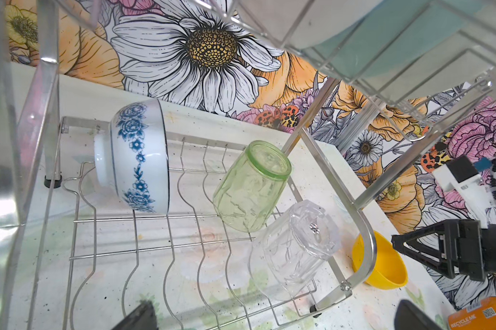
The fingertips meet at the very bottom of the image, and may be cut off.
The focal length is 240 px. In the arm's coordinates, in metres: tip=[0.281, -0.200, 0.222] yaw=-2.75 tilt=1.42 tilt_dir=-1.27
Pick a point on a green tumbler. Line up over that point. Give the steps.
Green tumbler: pixel (250, 187)
Where the gripper would land: below the picture
Error right in the picture ≈ 0.019 m
Error up in the picture ≈ 0.182 m
Picture right, in the arm's axes = (cos(yaw), sin(yaw)) = (cos(-2.75), sin(-2.75)) = (-0.924, -0.382)
Picture up, in the arm's axes = (-sin(yaw), cos(yaw)) = (0.382, -0.924)
Move = error right * picture right + error up * picture up = 0.019 * (-0.924, -0.382) + 0.182 * (0.382, -0.924) = (0.052, -0.175) m
Target = tip + move = (0.281, -0.200) + (0.052, -0.175) = (0.333, -0.375) m
Length of the move = sqrt(0.052^2 + (-0.175)^2) = 0.183 m
Lined up before moving (within 0.02 m)? 0.183 >= 0.02, so no
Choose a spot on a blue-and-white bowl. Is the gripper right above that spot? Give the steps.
Blue-and-white bowl: pixel (138, 157)
Where the gripper would land: below the picture
Error right in the picture ≈ -0.093 m
Error up in the picture ≈ 0.137 m
Picture right, in the arm's axes = (cos(yaw), sin(yaw)) = (cos(-2.75), sin(-2.75)) = (-0.924, -0.382)
Picture up, in the arm's axes = (-sin(yaw), cos(yaw)) = (0.382, -0.924)
Move = error right * picture right + error up * picture up = -0.093 * (-0.924, -0.382) + 0.137 * (0.382, -0.924) = (0.138, -0.091) m
Target = tip + move = (0.281, -0.200) + (0.138, -0.091) = (0.419, -0.291) m
Length of the move = sqrt(0.138^2 + (-0.091)^2) = 0.165 m
Lined up (within 0.02 m)? 0.165 >= 0.02, so no
